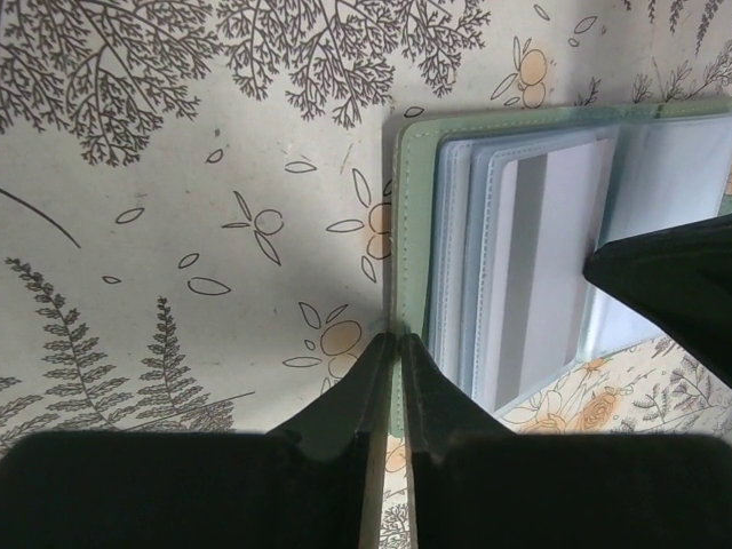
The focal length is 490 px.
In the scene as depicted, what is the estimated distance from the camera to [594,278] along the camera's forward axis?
162 mm

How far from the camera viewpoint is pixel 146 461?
0.110 feet

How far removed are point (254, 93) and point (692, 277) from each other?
129 millimetres

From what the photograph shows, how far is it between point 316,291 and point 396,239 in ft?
0.084

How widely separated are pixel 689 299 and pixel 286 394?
123 millimetres

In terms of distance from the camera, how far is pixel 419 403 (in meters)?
0.090

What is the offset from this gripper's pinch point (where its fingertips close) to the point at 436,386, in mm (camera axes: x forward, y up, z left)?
(-50, -2, -5)

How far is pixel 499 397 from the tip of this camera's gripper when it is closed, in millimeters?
46

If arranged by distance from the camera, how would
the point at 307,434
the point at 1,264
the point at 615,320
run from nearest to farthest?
the point at 307,434 → the point at 1,264 → the point at 615,320

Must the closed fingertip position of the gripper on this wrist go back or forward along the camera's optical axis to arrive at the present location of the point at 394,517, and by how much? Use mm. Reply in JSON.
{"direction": "forward", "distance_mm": 39}

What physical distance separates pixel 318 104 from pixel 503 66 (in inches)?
2.16

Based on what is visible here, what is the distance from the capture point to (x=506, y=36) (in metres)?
0.129

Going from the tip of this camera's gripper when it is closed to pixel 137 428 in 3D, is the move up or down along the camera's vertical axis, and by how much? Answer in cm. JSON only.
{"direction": "down", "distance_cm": 1.8}

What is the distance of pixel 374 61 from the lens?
0.116m

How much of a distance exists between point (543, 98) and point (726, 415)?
12.08 inches

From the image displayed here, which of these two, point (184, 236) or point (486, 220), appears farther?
point (486, 220)

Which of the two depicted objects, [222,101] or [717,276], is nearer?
[222,101]

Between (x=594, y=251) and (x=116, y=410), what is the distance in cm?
15.0

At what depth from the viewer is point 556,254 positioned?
154 mm

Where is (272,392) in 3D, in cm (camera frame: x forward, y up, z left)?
(14.0, -3.3, 2.6)

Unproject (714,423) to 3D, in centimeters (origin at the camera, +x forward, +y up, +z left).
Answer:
(31.4, -10.2, -23.8)

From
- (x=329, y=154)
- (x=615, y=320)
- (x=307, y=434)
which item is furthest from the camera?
(x=615, y=320)

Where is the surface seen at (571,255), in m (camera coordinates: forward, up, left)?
(0.158, 0.006, -0.068)

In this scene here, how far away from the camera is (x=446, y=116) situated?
0.130m

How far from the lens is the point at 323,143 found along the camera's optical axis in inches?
4.65

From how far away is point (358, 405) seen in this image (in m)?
0.092

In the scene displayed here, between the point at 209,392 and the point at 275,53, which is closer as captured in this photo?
the point at 275,53
